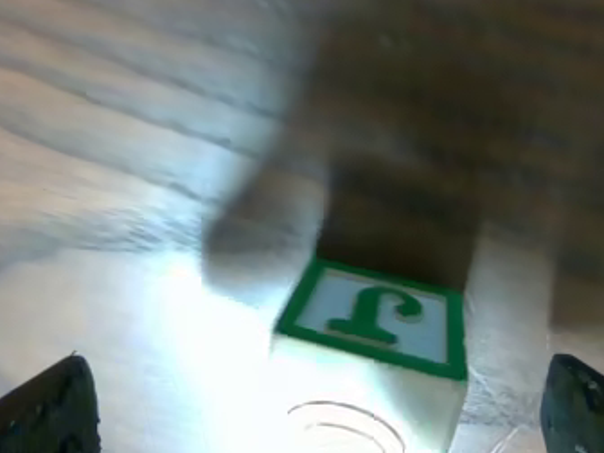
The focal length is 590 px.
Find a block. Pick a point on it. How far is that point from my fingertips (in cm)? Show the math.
Where the fingertips would meet: pixel (309, 409), depth ≈ 9.5 cm
Block: pixel (365, 362), depth ≈ 8.6 cm
Forward = object depth - fingertip depth = 8.6 - 9.5 = -0.9 cm
Right of the fingertips ≈ 0.8 cm
Down from the fingertips ≈ -1.0 cm
Distance = sqrt(forward^2 + right^2 + down^2) = sqrt((-0.9)^2 + 0.8^2 + (-1.0)^2) = 1.6 cm
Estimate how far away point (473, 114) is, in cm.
10.0
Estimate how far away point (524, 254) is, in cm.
10.5
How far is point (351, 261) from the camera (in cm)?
11.2
